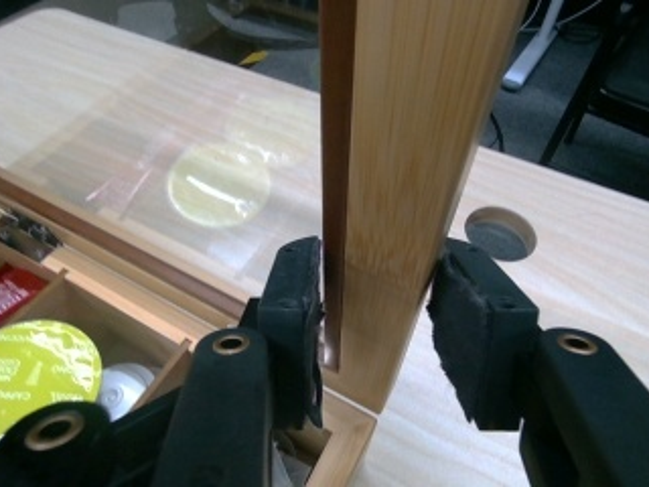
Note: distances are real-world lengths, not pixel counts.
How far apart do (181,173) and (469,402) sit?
308 mm

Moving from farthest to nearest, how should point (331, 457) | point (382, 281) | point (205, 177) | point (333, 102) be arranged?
point (205, 177) > point (331, 457) > point (382, 281) > point (333, 102)

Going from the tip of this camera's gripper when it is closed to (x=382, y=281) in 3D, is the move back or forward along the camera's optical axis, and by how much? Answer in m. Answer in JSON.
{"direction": "back", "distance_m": 0.022}

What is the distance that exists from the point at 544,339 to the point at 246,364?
0.046 metres

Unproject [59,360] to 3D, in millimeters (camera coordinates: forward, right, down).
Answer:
(175, -103, 46)

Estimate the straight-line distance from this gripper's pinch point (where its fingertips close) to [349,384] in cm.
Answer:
5.5

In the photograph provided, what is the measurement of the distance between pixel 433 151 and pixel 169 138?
0.342 m

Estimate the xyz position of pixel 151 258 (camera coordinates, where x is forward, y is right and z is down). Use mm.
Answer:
(190, -74, 6)

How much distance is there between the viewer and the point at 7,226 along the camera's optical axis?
0.215 meters

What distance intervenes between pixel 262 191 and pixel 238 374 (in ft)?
0.912

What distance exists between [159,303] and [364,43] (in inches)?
6.20

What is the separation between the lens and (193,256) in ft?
0.966

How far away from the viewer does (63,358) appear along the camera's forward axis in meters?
0.176

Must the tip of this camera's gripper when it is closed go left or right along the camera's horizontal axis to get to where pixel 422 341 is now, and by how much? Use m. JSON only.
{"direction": "right", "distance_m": 0.046}

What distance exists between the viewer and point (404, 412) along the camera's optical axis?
232 millimetres

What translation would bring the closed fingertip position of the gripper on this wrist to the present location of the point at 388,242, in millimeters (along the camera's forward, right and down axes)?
(-30, 0, -7)

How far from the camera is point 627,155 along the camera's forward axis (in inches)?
50.67

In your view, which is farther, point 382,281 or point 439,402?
point 439,402

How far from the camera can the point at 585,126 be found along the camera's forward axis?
1.361m

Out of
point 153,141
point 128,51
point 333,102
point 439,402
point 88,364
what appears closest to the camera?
point 333,102

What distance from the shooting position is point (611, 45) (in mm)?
824

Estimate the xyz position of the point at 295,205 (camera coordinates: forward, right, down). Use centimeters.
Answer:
(32.2, -2.1, -2.7)

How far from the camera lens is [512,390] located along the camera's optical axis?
0.075 metres

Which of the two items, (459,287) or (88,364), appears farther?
(88,364)

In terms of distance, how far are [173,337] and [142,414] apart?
0.121 m

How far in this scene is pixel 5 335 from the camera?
6.97 inches

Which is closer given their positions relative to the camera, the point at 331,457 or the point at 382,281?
the point at 382,281
